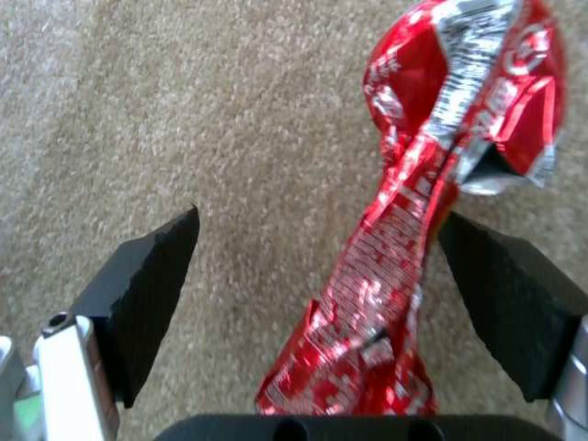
Operator: Give me the range from the camera to the spot at pixel x=388, y=377.
[A] 4.4 cm
[B] 2.1 cm
[C] 19.4 cm
[D] 9.2 cm
Robot: [D] 9.2 cm
